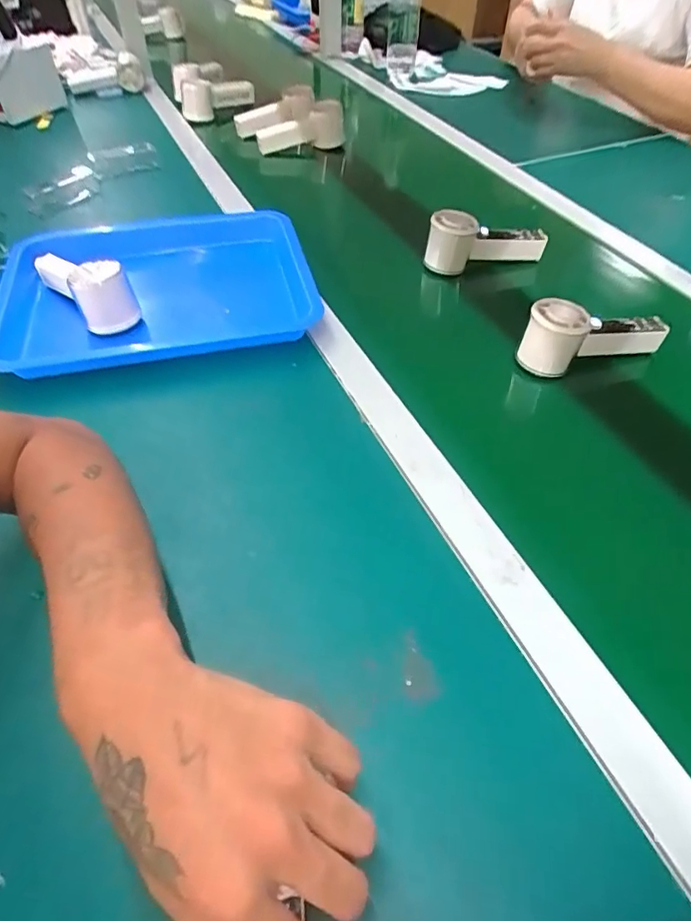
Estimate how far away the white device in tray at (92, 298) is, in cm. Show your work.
Opposite edges: (46, 253), (124, 332)
Actual size ≈ 12.1 cm
Size in the image = √((124 - 46)² + (332 - 253)²) = 111 px
Focal length ≈ 540 px
Depth = focal length × actual size / size in the image = 540 × 12.1 / 111 = 58.9 cm
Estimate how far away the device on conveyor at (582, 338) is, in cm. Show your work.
Opposite edges: (526, 324), (658, 350)
Actual size ≈ 13.3 cm
Size in the image = √((658 - 526)² + (350 - 324)²) = 135 px
Depth = focal length × actual size / size in the image = 540 × 13.3 / 135 = 53.2 cm
